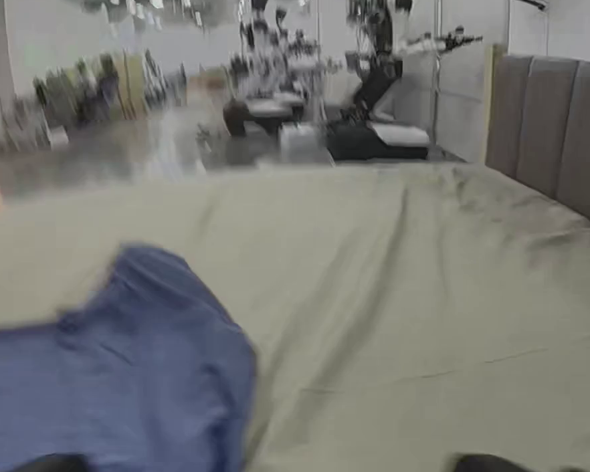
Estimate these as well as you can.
Q1. Is distance camera to the spot at [473, 216] smaller than 1700 millimeters? Answer yes or no.
A1. yes

Q2. how far between the spot at [385, 334] and the shirt at [47, 389]
No need to be exact. Answer in a sentence.
A2. The segment joining the spot at [385, 334] and the shirt at [47, 389] has a length of 356 millimeters.

Q3. Do you think the shirt at [47, 389] or the spot at [453, 323] is closer to the camera? Answer in a sentence.
A3. When the shirt at [47, 389] and the spot at [453, 323] are compared by distance to the camera, the closer is the shirt at [47, 389].

